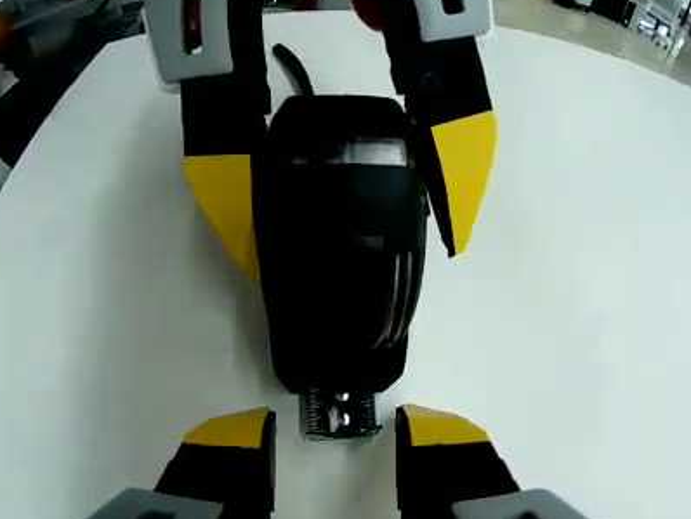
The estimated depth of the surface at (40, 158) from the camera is 8.0 inches.
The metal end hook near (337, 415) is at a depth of 4.6 inches.
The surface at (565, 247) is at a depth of 7.1 inches.
